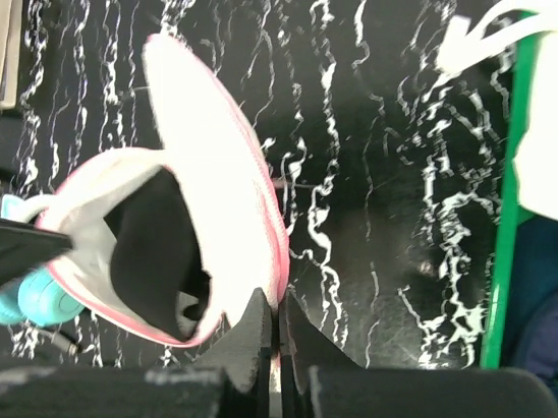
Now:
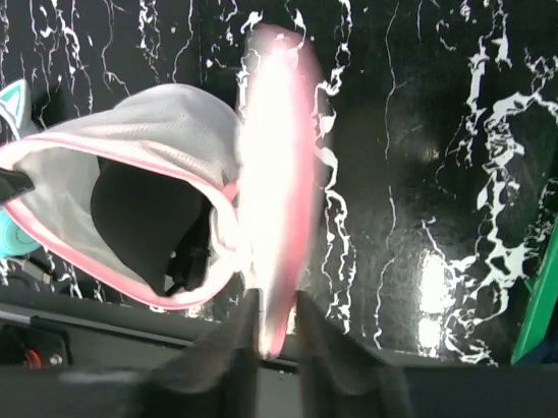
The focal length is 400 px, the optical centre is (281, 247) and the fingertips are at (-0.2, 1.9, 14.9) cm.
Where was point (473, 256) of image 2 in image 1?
[442, 317]
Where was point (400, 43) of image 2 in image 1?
[374, 159]
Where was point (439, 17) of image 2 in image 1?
[400, 143]
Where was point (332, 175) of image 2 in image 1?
[326, 254]
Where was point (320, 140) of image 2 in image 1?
[317, 227]
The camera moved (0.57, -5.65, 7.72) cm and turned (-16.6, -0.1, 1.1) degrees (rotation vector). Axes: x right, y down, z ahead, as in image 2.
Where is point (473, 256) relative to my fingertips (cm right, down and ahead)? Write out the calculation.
Match in image 1: (442, 317)
Lens distortion: small
Without the rotation = (442, 317) rotated by (16.6, 0.1, -1.1) degrees = (442, 197)
Parallax in y = 197 - 256 = -59 px
Pixels from centre = 197 - 247 = -50 px
Depth = (focal length * move down - pixels from centre * move ahead) / parallax = (400 * (-5.65) - (-50) * 7.72) / (-59) = (-2260 - (-386)) / (-59) = -1874 / (-59) = 31.8 cm
Right of the camera: about 15.4 cm
Down from the camera: about 0.8 cm
From the fingertips = (right, down, depth) - fingertips = (15.4, 0.8, 31.8) - (-0.2, 1.9, 14.9) = (15.6, -1.1, 16.9) cm
Would the fingertips close on that exact spot? no
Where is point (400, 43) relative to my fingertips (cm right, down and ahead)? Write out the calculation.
Match in image 1: (374, 159)
Lens distortion: small, but the parallax is too slight for a reliable depth
Depth: about 30.0 cm
Right of the camera: about 9.1 cm
Down from the camera: about -15.5 cm
From the fingertips = (right, down, depth) - fingertips = (9.1, -15.5, 30.0) - (-0.2, 1.9, 14.9) = (9.3, -17.4, 15.1) cm
Would the fingertips close on that exact spot? no
